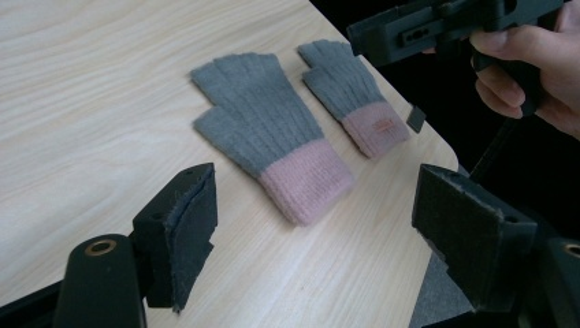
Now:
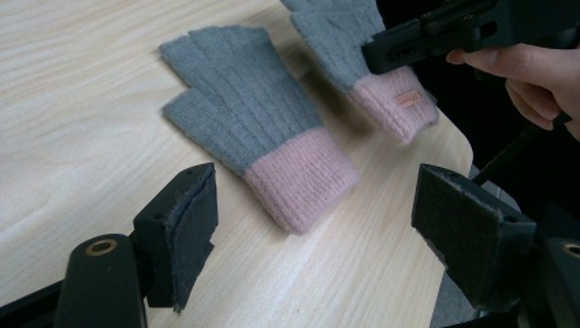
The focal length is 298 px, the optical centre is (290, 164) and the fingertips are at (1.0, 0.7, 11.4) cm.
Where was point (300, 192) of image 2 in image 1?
[304, 191]
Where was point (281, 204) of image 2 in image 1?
[289, 201]
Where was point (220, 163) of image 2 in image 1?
[239, 167]
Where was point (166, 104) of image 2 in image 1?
[196, 119]
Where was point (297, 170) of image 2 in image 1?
[302, 174]
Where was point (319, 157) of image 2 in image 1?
[320, 163]
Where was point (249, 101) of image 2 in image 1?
[263, 117]
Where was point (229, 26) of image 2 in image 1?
[245, 53]
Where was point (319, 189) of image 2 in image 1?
[320, 189]
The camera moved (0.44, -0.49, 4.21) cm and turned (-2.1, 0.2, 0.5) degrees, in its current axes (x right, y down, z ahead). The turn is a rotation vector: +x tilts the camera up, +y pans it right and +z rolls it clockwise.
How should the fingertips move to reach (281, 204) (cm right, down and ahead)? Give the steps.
Match in image 1: (289, 201)
Lens distortion: small
Without the rotation = (289, 201) rotated by (2.1, -0.2, -0.5) degrees = (288, 190)
Shift in y = 190 - 204 = -14 px
Pixels from centre = 190 - 164 = 26 px
Depth = (focal length * move down - pixels from centre * move ahead) / shift = (298 * (-0.49) - 26 * 4.21) / (-14) = (-146.02 - 109.46) / (-14) = -255.48 / (-14) = 18.2 cm
Right of the camera = (x - centre x) * depth / focal length = (281 - 290) * 18.2 / 298 = -0.5 cm
Down from the camera = (y - centre y) * depth / focal length = (204 - 164) * 18.2 / 298 = 2.4 cm
Offset = (right, down, depth) - fingertips = (-0.5, 2.4, 18.2) - (1.0, 0.7, 11.4) = (-1.5, 1.7, 6.8) cm
Between the fingers? no
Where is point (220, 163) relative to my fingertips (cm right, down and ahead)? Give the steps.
Match in image 1: (239, 167)
Lens distortion: small
Without the rotation = (239, 167) rotated by (2.1, -0.2, -0.5) degrees = (238, 157)
Shift in x = 238 - 220 = 18 px
Pixels from centre = 238 - 290 = -52 px
Depth = (focal length * move right - pixels from centre * move ahead) / shift = (298 * 0.44 - (-52) * 4.21) / 18 = (131.12 - (-218.92)) / 18 = 350.04 / 18 = 19.4 cm
Right of the camera = (x - centre x) * depth / focal length = (220 - 290) * 19.4 / 298 = -4.6 cm
Down from the camera = (y - centre y) * depth / focal length = (163 - 164) * 19.4 / 298 = -0.1 cm
Offset = (right, down, depth) - fingertips = (-4.6, -0.1, 19.4) - (1.0, 0.7, 11.4) = (-5.6, -0.8, 8.0) cm
Between the fingers? no
